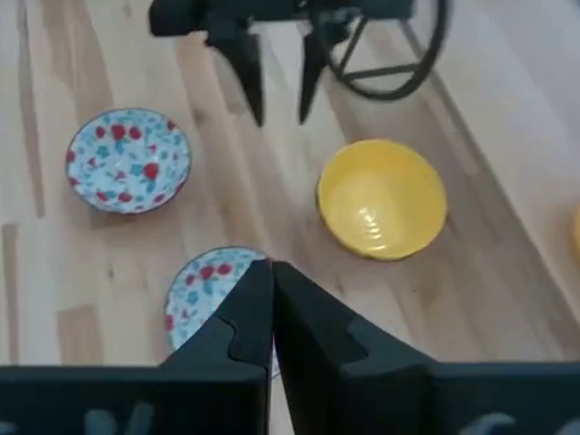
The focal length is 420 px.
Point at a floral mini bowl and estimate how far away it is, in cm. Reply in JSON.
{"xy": [128, 154], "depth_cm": 46.4}
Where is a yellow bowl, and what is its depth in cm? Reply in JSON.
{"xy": [380, 193], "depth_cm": 44.7}
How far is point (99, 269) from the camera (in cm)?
42.2
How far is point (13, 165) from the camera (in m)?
0.460
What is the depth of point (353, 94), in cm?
54.9
